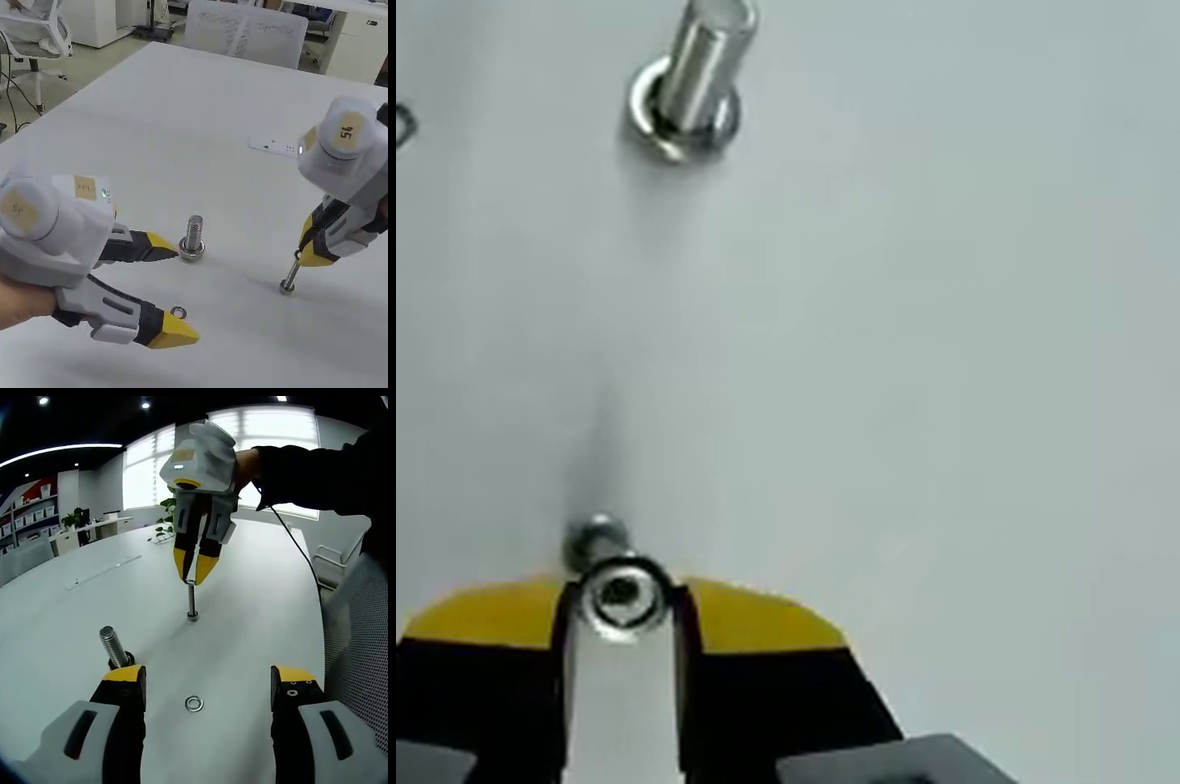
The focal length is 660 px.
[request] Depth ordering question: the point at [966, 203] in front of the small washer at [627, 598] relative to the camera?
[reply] No.
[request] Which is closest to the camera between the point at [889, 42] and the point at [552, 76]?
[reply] The closer one is the point at [552, 76].
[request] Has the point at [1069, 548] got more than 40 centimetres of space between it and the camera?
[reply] No.
